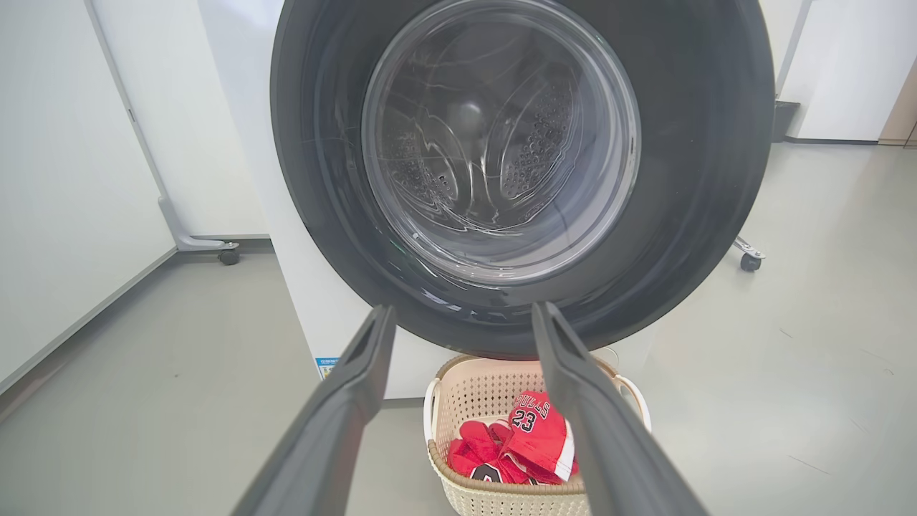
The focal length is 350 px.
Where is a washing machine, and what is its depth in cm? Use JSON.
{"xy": [507, 147], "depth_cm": 45.4}
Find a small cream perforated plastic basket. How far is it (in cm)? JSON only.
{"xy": [476, 385], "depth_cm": 57.2}
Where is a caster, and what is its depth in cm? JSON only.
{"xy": [227, 256], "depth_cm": 106.4}
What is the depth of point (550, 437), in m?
0.46
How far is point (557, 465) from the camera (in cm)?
43.3
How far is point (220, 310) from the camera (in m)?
0.87
